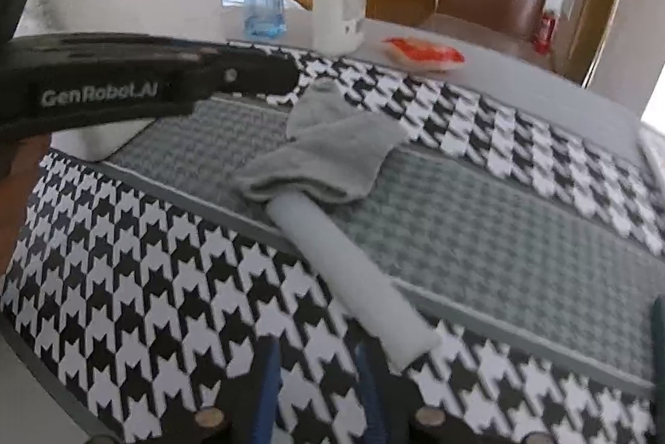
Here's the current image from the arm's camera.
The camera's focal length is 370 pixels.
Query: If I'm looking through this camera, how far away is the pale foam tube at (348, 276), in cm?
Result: It's about 16.6 centimetres away.
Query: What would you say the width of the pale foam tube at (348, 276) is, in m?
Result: It's about 0.024 metres across.
